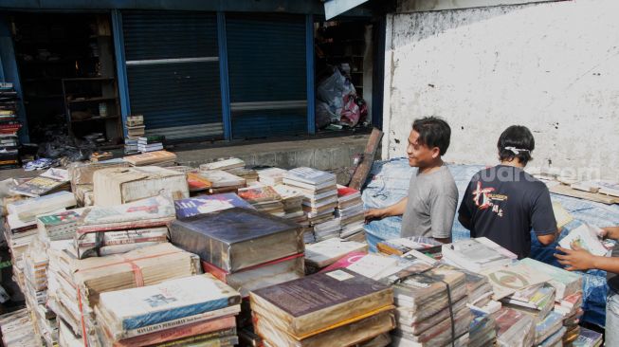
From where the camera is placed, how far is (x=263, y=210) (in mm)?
3275

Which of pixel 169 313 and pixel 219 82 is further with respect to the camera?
pixel 219 82

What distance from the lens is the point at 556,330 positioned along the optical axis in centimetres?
273

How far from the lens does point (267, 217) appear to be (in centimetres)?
251

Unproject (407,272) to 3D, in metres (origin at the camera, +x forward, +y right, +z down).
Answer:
(2.20, 0.45, 0.46)

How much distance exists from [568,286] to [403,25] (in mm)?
4896

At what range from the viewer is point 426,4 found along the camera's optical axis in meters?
6.55

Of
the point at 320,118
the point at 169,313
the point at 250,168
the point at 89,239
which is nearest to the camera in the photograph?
the point at 169,313

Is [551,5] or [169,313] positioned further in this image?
[551,5]

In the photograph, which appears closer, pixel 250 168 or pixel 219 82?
pixel 250 168

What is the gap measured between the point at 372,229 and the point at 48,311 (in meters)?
4.08

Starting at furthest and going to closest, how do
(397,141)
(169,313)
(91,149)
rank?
(91,149) > (397,141) > (169,313)

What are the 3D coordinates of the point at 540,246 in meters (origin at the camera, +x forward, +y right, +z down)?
(4.89, 2.38, 0.75)

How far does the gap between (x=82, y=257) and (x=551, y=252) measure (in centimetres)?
435

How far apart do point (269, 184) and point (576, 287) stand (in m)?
2.32

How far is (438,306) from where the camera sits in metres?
2.03

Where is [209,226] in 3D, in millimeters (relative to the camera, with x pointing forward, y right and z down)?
(2355, -498, 260)

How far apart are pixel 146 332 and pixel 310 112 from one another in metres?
10.0

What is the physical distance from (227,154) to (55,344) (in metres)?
6.35

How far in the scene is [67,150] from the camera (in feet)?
29.9

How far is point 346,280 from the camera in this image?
2.02 m

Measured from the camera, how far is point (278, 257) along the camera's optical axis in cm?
221

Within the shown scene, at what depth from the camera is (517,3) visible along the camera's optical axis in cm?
574
